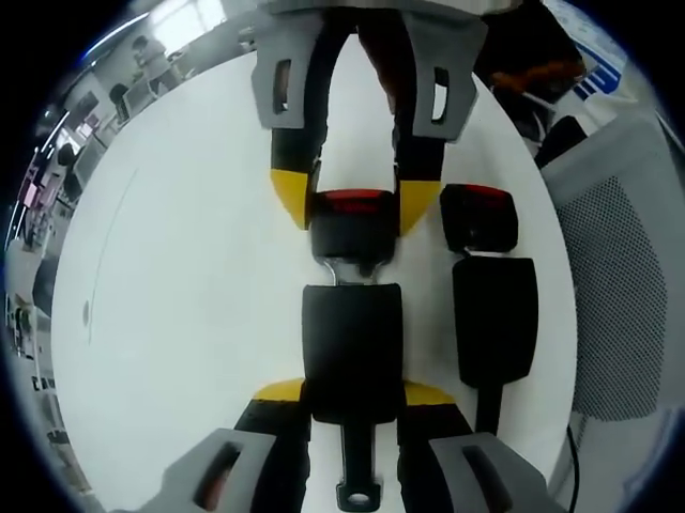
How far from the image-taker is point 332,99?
0.639 ft

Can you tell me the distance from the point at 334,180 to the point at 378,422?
0.519ft

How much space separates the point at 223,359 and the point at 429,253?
6.07 inches

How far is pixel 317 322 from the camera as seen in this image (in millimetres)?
102

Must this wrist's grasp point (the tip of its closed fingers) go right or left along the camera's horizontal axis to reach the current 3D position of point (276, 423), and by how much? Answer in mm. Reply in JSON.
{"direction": "left", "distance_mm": 30}

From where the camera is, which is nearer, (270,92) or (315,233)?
(270,92)

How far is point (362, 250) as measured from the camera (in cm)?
12.6

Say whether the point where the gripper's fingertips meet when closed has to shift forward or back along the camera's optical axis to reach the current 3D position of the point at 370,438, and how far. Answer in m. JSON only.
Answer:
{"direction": "back", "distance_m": 0.028}

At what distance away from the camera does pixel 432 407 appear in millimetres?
74

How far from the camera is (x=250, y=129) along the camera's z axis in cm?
18.8

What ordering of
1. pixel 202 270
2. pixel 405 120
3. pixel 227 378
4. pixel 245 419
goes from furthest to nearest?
1. pixel 202 270
2. pixel 227 378
3. pixel 405 120
4. pixel 245 419

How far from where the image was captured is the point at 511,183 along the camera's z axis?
157mm

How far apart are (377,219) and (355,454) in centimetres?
12.5

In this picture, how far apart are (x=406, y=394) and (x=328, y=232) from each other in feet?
0.307

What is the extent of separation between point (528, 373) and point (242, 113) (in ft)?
1.169

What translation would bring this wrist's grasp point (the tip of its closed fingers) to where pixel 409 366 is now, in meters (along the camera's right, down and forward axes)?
(0.030, -0.003, 0.007)

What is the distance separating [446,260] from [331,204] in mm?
81

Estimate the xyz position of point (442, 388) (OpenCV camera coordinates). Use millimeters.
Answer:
(54, 71, 117)

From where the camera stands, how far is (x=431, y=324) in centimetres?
12.8

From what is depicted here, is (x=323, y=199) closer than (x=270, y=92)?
No

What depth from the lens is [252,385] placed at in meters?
0.122

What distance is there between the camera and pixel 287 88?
7.4 cm

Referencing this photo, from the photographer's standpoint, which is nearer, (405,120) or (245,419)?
(245,419)

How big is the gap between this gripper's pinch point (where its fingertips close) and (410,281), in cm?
6.5

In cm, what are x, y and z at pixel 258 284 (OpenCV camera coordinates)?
(-6.1, 0.8, 14.0)

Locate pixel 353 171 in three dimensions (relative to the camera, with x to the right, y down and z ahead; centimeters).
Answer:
(0.1, -7.7, 16.2)

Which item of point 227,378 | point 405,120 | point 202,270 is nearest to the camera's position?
point 405,120
